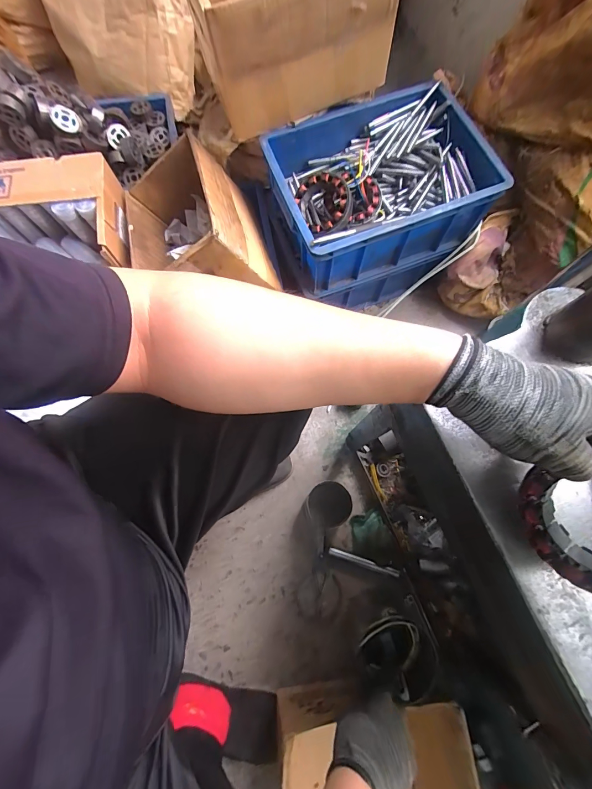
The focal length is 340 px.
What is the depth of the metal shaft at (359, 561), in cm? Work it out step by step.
Opposite edges: (328, 550), (399, 576)
Real span ≈ 16.0 cm
Apparent span = sqrt((399 - 328)^2 + (576 - 550)^2) = 76 px
Distance from the camera = focal length * real span / apparent span = 340 * 16.0 / 76 = 71.6 cm
